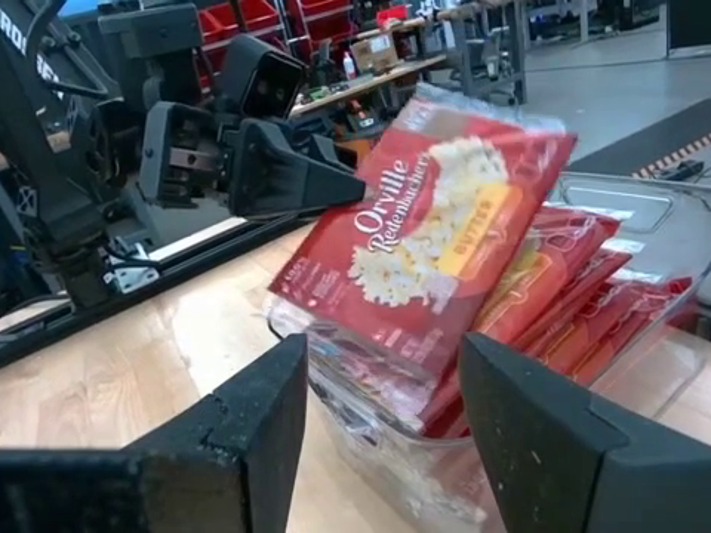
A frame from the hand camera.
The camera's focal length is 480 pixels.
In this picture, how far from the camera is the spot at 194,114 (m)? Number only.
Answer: 0.267
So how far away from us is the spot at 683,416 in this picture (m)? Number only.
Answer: 0.282
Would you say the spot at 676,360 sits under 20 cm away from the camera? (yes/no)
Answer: No
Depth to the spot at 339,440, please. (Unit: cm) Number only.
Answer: 30.7
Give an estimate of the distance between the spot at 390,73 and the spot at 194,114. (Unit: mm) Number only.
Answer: 3350
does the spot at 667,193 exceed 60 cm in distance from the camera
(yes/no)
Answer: No
